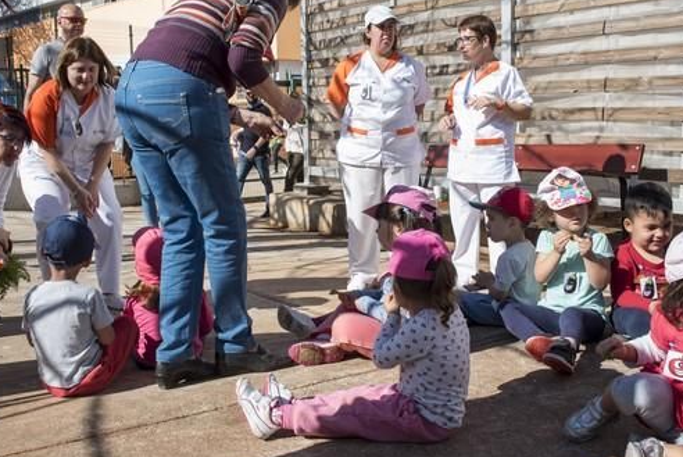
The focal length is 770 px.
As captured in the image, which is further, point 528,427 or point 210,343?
point 210,343

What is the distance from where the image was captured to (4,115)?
13.4ft

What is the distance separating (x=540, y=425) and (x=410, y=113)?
8.43 ft

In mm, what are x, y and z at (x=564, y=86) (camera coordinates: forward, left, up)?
(6449, -1874, 1191)

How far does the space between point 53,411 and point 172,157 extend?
1.14 metres

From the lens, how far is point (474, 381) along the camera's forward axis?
11.1ft

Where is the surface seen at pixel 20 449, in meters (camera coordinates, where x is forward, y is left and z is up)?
(2.75, 1.14, -0.79)

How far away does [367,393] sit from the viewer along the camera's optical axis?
2.85m

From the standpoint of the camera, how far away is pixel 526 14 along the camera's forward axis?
6.63 metres

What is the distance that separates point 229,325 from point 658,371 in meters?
1.77

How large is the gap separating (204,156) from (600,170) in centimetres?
374

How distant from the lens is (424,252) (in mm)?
2739

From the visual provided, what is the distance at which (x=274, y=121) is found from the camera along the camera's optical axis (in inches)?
147

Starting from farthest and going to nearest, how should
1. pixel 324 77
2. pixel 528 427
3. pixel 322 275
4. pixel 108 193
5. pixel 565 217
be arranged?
pixel 324 77, pixel 322 275, pixel 108 193, pixel 565 217, pixel 528 427

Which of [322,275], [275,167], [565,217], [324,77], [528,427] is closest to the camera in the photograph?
[528,427]

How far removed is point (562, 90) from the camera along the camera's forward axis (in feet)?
21.2

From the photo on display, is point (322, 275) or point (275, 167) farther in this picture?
point (275, 167)

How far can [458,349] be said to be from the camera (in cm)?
274

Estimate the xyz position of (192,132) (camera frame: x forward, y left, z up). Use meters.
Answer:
(3.15, 0.61, 0.39)

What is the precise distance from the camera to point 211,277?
335 centimetres

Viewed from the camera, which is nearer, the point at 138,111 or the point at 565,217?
the point at 138,111

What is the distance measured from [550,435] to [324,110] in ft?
22.4

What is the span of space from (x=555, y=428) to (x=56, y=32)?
32531 millimetres
